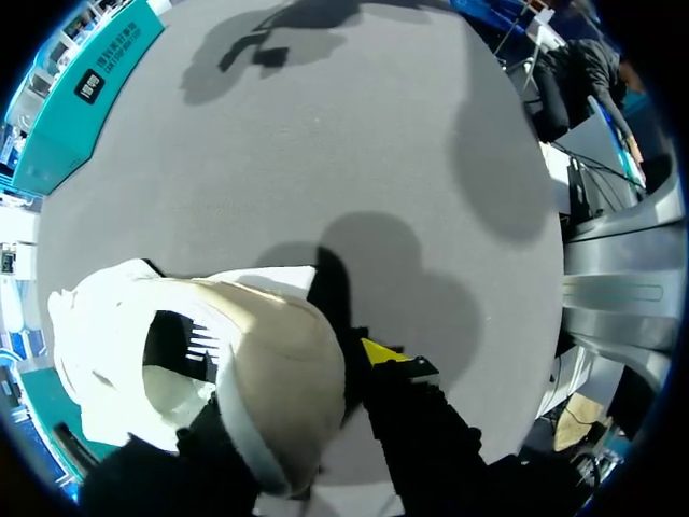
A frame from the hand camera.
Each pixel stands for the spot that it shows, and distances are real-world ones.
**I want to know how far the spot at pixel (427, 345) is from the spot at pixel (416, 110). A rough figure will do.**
19 cm

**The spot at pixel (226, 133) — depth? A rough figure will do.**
16 cm

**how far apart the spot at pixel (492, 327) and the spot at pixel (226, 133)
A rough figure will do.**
28 cm

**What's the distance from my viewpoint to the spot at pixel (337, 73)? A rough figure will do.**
16 cm

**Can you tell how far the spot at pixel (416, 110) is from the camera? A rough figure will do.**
16 cm

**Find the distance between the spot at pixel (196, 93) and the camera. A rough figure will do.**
16 cm

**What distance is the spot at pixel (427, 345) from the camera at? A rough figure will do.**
15 cm

